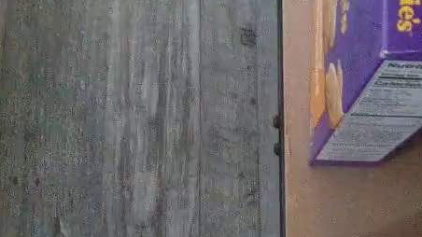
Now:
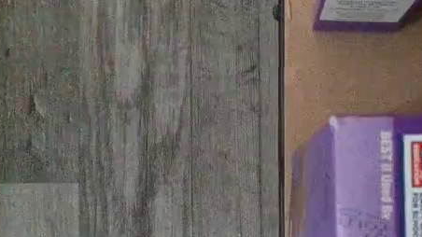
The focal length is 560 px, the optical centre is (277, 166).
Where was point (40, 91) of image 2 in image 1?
[66, 216]
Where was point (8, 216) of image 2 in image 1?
out of view
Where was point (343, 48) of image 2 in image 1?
[333, 179]
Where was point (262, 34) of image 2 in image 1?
[261, 163]
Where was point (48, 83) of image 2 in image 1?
[73, 208]
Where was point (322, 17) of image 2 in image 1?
[318, 157]
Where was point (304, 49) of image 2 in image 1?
[302, 181]
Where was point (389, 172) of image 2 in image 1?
out of view
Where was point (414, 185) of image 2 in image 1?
out of view
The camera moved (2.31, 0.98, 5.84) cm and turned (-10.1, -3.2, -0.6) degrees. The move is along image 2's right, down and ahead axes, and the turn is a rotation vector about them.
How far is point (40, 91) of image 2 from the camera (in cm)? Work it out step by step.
In image 1: (66, 216)
Lens distortion: small
With the camera's turn undone = (66, 216) rotated by (10.1, 3.2, 0.6) degrees = (101, 115)
Shift in x = 101 - 40 = 61 px
Pixels from centre = 101 - 277 = -176 px
Depth = (focal length * move right - pixels from centre * move ahead) / shift = (560 * 2.31 - (-176) * 5.84) / 61 = (1293.6 - (-1027.84)) / 61 = 2321.44 / 61 = 38.1 cm
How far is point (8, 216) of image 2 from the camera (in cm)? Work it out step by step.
In image 1: out of view, so can't triangulate
Depth by eye ~ 38.3 cm
